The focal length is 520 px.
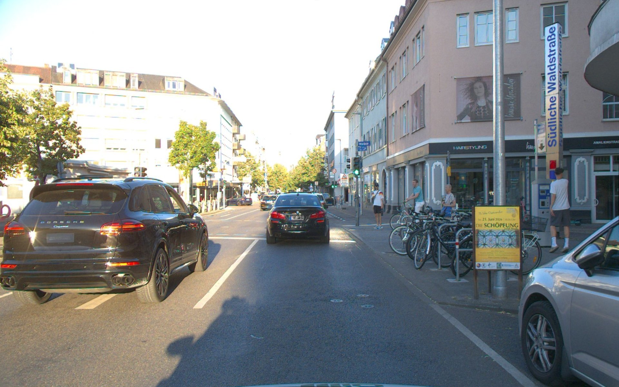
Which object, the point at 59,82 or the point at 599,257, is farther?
the point at 59,82

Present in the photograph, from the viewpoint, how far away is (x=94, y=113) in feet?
251

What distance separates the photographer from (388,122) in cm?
3817

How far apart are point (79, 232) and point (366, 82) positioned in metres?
42.9

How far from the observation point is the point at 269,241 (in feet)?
49.7

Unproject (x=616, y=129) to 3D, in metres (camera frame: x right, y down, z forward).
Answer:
(13.65, -2.61, 23.51)

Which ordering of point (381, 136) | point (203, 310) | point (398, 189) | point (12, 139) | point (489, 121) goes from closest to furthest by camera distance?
point (203, 310)
point (12, 139)
point (489, 121)
point (398, 189)
point (381, 136)

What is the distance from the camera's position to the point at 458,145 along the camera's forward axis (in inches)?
1010

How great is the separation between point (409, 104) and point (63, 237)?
26816mm

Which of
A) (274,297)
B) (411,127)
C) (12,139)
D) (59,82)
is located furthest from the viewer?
(59,82)

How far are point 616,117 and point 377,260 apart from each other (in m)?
17.7

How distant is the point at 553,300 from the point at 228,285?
5607mm

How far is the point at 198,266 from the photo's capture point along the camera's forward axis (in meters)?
9.71

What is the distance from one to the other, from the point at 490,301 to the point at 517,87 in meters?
19.7

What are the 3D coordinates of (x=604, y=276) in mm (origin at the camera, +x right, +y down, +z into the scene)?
(1972, 562, 3544)

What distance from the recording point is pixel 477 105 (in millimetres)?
25479

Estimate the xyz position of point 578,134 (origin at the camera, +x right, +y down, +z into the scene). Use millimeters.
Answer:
(12125, -2439, 23917)

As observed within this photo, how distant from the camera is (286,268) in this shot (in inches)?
414

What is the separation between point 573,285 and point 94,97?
85.2 metres

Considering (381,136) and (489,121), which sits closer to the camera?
(489,121)

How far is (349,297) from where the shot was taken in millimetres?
7664

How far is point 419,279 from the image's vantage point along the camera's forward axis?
9.03 meters

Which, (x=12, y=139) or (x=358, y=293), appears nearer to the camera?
(x=358, y=293)
